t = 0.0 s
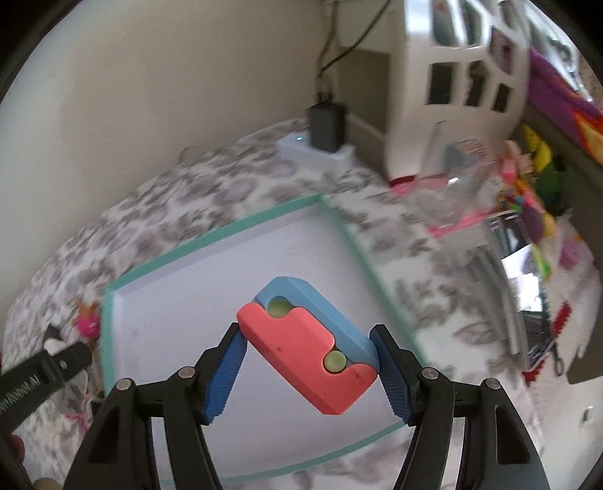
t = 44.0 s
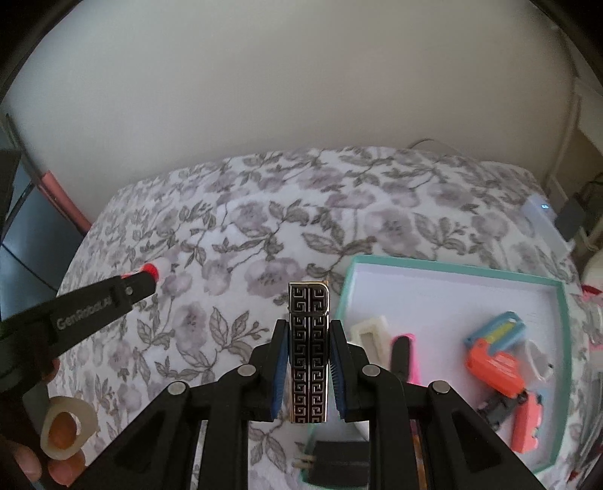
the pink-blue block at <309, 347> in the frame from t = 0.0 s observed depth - 10 cm.
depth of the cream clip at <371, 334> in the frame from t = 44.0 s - 20 cm.
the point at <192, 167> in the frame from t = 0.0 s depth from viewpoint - 38 cm.
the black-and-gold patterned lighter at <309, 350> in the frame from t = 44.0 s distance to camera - 11 cm.
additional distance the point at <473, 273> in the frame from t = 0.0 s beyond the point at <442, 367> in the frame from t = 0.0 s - 5 cm.
